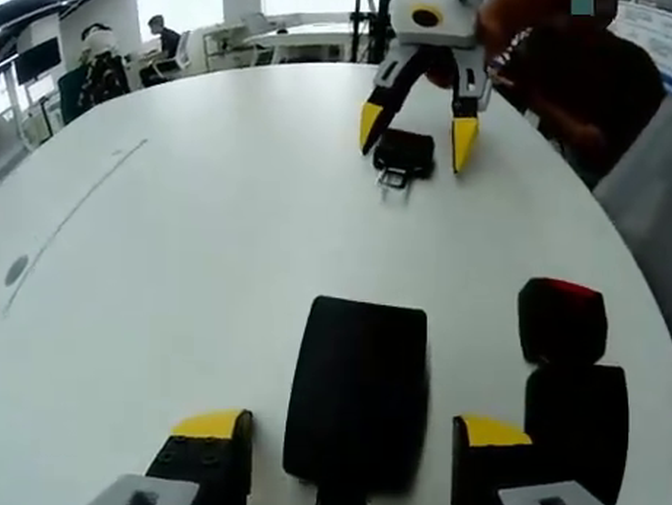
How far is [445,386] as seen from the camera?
0.430 feet

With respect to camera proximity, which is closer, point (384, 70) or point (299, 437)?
point (299, 437)

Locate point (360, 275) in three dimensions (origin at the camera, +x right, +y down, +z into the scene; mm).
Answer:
(14, 13, 179)

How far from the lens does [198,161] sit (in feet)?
0.923

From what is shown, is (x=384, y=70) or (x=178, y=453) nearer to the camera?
(x=178, y=453)

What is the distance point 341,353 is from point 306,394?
2.0cm

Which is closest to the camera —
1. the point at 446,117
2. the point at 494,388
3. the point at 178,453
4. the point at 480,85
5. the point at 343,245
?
the point at 178,453

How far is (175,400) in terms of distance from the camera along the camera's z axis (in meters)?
0.123

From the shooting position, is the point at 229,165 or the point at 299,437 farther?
the point at 229,165

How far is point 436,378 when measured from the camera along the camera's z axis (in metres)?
0.134

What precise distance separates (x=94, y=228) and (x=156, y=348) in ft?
0.517

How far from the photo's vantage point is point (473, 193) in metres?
0.242

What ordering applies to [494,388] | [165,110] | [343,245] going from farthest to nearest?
[165,110] > [343,245] > [494,388]

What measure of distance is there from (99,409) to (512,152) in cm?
43.7

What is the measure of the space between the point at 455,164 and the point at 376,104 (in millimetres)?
92

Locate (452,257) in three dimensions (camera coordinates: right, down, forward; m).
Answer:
(0.075, 0.003, 0.189)

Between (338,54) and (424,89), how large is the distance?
8.431 ft

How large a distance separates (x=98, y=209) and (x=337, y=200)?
0.233m

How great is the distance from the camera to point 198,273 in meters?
0.179

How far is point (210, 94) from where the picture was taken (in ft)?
1.553

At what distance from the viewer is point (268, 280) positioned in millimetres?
176

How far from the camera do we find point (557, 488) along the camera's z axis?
0.140ft

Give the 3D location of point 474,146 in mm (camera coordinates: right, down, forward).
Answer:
(154, -121, 309)
